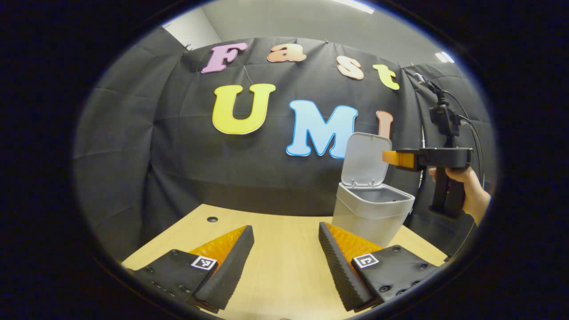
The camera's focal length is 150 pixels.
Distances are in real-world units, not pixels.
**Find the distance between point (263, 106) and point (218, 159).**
Straight line: 37.7 centimetres.

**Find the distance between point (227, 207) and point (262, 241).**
Straight line: 34.5 centimetres.

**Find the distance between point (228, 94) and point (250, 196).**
Straight line: 61.8 centimetres.

